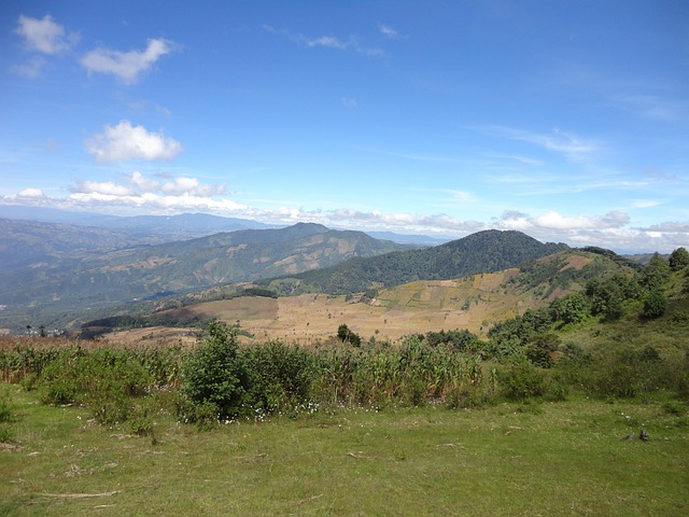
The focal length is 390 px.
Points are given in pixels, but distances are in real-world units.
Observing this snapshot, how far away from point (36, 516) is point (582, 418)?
18079mm

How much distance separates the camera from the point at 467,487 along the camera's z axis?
9.55m

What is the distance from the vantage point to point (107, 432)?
45.1 feet

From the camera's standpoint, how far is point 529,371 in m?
20.6

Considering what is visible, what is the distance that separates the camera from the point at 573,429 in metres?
14.7

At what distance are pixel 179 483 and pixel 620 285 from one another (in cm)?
6205

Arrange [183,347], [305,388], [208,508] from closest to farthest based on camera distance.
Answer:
[208,508], [305,388], [183,347]

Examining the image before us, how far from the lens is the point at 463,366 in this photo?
74.9ft

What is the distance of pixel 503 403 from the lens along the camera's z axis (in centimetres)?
1934

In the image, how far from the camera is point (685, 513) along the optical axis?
27.0 feet

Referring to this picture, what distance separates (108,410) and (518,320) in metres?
79.1

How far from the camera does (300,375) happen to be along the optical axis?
1898 cm

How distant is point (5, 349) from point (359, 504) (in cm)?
2649

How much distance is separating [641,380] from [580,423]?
690 centimetres

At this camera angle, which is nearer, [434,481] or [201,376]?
[434,481]

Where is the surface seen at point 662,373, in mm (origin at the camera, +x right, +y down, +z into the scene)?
(16186, 5834, 19953)

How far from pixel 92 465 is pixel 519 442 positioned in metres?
13.1

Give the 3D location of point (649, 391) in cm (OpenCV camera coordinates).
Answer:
(1484, 646, 1906)

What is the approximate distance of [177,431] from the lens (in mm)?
14242

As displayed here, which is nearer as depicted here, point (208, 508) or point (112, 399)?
point (208, 508)

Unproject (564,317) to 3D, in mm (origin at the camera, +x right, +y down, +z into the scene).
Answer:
(33333, 8883, 59375)

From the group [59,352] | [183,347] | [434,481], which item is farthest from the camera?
[183,347]

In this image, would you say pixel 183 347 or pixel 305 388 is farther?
pixel 183 347
